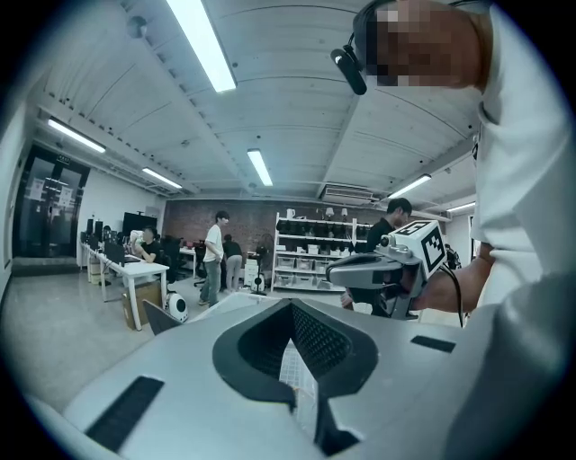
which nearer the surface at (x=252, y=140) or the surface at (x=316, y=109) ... surface at (x=316, y=109)
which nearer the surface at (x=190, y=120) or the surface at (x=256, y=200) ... surface at (x=190, y=120)
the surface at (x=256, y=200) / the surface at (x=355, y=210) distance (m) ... 3.0
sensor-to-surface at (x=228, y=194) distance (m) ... 4.1
